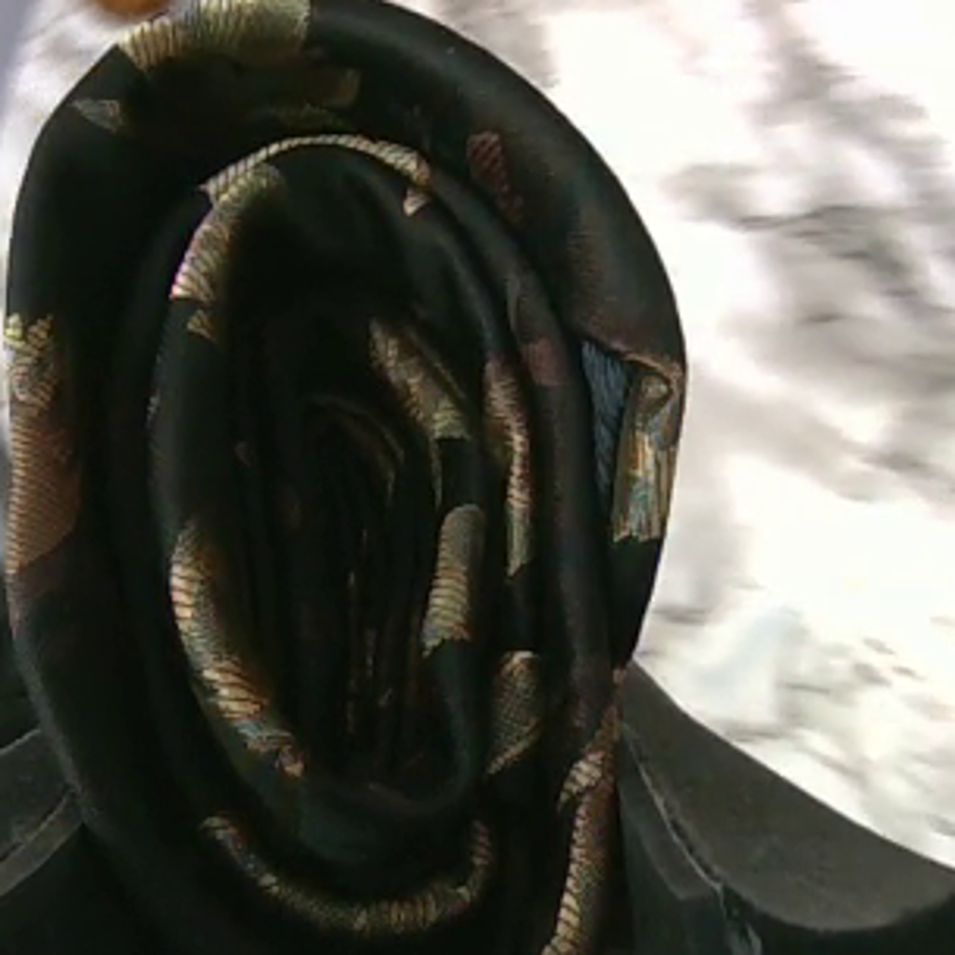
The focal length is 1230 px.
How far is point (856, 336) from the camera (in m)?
0.290
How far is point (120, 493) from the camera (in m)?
0.100
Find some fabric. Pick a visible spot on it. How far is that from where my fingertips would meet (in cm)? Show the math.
Where the fingertips would meet: at (386, 645), depth ≈ 14.9 cm
Fabric: at (349, 352), depth ≈ 11.4 cm
Forward = object depth − fingertip depth = 11.4 − 14.9 = -3.5 cm
Right of the fingertips ≈ -0.2 cm
Down from the fingertips ≈ -3.2 cm
Distance = √(forward² + right² + down²) = √((-3.5)² + (-0.2)² + (-3.2)²) = 4.7 cm
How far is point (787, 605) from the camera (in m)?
0.301
